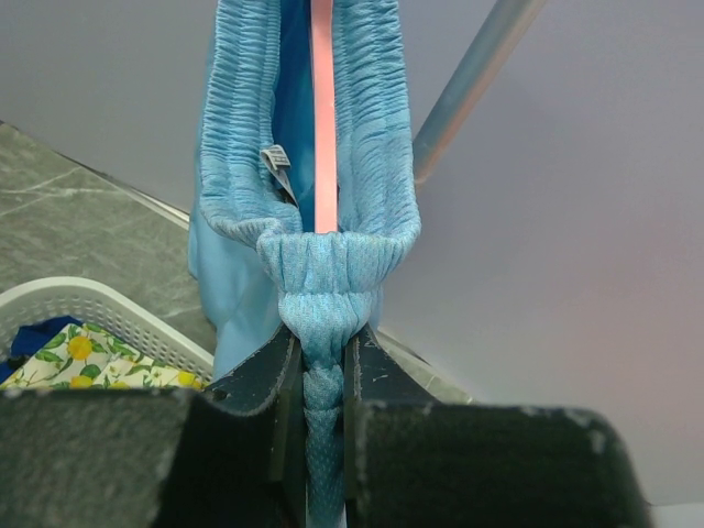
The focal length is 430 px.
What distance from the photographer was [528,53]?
335 mm

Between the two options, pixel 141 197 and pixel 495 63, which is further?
pixel 141 197

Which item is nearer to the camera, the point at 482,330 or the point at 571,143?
the point at 571,143

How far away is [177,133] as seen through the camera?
0.52 metres

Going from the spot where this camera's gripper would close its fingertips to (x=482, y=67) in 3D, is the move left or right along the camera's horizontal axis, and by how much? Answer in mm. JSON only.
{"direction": "right", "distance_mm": 74}

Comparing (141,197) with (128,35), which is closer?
(128,35)

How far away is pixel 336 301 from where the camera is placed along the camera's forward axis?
110mm

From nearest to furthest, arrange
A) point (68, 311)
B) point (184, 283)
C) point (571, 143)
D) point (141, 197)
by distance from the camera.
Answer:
1. point (571, 143)
2. point (68, 311)
3. point (184, 283)
4. point (141, 197)

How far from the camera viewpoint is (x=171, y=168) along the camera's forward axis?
1.852ft

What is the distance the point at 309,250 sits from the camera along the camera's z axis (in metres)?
0.11

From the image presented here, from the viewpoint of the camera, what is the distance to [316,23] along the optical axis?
0.466ft

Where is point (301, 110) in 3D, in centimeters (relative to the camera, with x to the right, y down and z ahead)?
(-1.7, -5.6, 15.4)

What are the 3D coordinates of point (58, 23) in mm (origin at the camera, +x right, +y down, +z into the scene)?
(-310, -259, 453)

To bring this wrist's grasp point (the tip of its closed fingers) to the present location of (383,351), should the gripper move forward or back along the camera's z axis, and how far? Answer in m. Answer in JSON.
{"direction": "back", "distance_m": 0.045}

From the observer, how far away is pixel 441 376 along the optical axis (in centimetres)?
65.5

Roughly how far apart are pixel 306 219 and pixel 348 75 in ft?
0.17

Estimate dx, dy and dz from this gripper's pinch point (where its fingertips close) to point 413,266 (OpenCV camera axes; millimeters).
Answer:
(85, -18, 398)

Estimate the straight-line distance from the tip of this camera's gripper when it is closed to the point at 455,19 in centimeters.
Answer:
29.6

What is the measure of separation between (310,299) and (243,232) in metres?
0.03

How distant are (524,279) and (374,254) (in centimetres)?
42.6

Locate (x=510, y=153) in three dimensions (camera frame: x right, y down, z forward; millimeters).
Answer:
(148, -105, 396)

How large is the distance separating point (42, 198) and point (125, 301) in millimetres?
239

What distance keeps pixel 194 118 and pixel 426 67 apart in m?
0.27

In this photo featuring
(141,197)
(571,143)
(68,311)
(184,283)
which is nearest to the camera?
(571,143)

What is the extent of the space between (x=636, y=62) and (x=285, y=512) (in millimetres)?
380

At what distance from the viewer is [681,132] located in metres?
0.33

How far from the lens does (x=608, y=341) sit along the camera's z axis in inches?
19.68
